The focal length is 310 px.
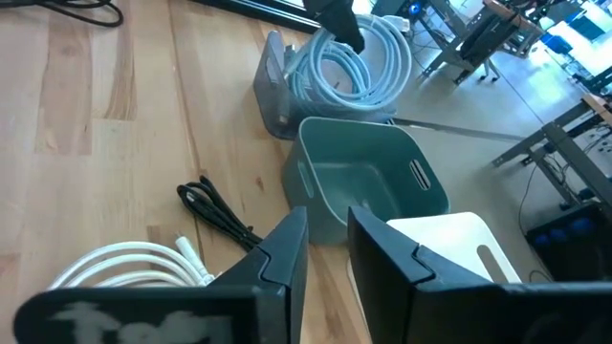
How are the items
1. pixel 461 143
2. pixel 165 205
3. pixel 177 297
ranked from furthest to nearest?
1. pixel 461 143
2. pixel 165 205
3. pixel 177 297

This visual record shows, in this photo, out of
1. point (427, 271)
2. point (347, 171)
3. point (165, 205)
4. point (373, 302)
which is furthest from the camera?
point (347, 171)

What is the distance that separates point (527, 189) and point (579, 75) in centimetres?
278.6

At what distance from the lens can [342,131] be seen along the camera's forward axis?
412 mm

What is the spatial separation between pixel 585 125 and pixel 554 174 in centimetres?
42.4

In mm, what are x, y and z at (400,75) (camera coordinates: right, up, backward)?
(130, 130, -428)

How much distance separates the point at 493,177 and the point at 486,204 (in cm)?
41.7

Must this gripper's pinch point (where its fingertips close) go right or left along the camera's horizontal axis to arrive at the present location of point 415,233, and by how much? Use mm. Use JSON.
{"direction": "right", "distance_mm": 117}

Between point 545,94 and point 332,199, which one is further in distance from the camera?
point 545,94

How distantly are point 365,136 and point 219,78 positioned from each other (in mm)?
225

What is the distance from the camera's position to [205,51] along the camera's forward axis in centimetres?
46.9

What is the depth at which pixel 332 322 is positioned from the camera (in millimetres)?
323

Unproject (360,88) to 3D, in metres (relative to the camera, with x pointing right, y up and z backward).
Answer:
(0.082, 0.121, -0.467)

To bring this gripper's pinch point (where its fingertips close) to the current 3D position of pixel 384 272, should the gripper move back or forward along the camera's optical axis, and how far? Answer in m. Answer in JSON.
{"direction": "back", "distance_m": 0.032}

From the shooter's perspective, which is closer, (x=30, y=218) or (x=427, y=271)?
(x=427, y=271)

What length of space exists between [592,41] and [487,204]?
364.7 cm

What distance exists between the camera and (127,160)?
31.7 centimetres

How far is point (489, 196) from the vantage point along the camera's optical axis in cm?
230.1

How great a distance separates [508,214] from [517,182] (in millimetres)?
539

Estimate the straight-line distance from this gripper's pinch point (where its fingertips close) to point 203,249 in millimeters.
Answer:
231

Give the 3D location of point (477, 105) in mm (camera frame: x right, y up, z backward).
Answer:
(1802, 672, -3256)

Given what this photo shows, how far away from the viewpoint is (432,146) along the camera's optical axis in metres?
2.33

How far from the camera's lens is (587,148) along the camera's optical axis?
257.9 cm

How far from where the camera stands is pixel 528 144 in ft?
8.24

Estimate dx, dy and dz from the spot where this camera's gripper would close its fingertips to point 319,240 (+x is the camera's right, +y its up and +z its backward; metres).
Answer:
(0.006, -0.060, -0.240)

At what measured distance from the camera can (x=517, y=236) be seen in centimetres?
217.2

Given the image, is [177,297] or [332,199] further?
[332,199]
